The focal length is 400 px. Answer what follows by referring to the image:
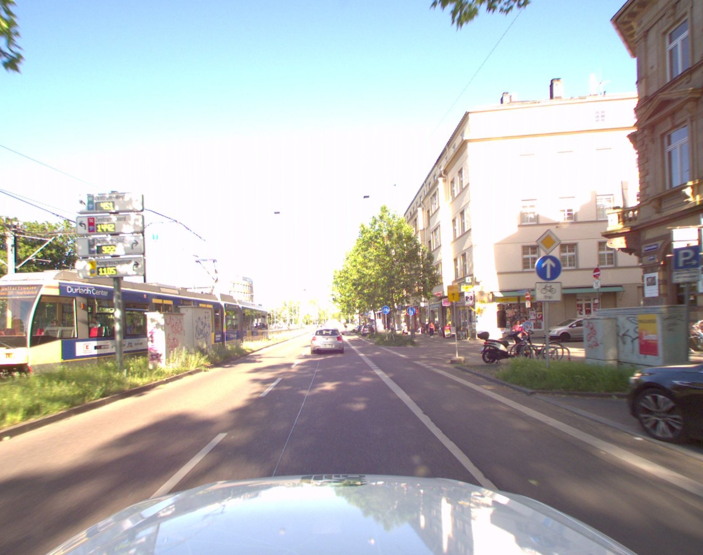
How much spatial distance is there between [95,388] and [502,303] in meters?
28.3

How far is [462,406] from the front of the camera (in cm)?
707

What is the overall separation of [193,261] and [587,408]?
2163 cm

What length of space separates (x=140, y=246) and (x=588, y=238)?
30544mm

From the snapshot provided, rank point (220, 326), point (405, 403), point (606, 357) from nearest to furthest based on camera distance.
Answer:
1. point (405, 403)
2. point (606, 357)
3. point (220, 326)

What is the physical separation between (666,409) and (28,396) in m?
9.41

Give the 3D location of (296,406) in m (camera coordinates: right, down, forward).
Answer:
(-1.03, 2.35, 7.10)

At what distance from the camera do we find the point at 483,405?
7165mm

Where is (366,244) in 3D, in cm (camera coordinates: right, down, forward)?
(108, -249, 3208)

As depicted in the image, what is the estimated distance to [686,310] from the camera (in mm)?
7941

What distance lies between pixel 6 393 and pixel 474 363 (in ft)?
43.3

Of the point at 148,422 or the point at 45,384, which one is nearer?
the point at 148,422

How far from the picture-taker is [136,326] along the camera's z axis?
14385mm

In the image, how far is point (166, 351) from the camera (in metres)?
11.5

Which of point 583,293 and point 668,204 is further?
point 583,293

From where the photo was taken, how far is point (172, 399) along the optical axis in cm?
785

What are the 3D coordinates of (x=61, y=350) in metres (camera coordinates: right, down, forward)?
(-8.44, 2.06, 10.96)

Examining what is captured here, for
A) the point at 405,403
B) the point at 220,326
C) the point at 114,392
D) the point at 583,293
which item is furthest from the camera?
the point at 583,293

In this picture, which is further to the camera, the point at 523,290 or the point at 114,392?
the point at 523,290

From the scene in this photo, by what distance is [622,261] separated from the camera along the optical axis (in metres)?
30.5

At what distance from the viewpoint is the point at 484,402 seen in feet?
24.5

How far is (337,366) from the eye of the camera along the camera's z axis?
1467 cm

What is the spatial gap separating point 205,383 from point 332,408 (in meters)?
4.64
